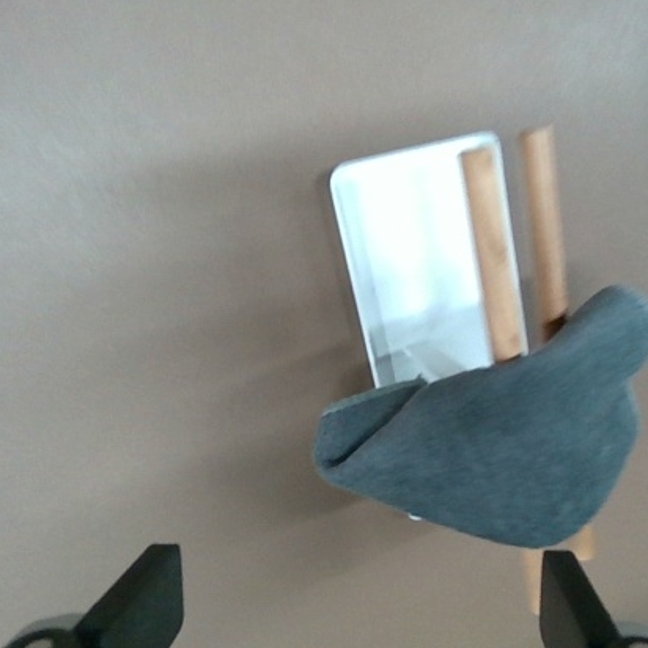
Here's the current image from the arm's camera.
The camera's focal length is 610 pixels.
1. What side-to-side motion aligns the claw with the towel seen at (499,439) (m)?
right: 0.053 metres
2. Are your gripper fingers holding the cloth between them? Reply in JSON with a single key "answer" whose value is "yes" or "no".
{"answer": "no"}
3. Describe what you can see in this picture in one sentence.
A blue-grey cloth is draped over a shiny, pale rectangular object and two wooden rods on a plain brownish surface, with dark gripper fingers showing at the bottom corners.
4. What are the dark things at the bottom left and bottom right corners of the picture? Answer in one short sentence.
They are the fingers of your gripper.
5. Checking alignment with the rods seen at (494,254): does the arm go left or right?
right
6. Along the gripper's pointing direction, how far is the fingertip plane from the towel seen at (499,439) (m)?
approximately 0.107 metres
